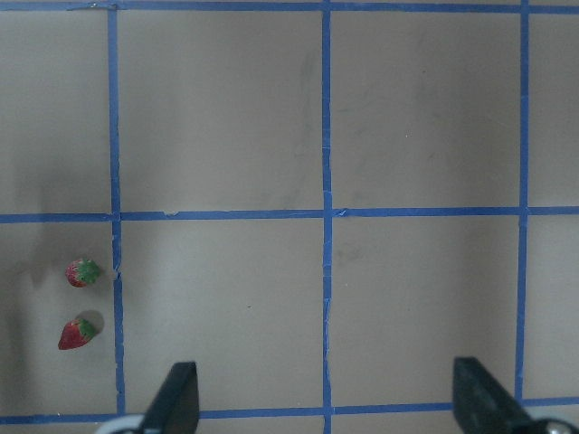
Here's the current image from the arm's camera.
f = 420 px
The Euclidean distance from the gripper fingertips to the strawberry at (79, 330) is 40 cm.
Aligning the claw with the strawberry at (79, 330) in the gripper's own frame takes 25 cm left and 10 cm down.
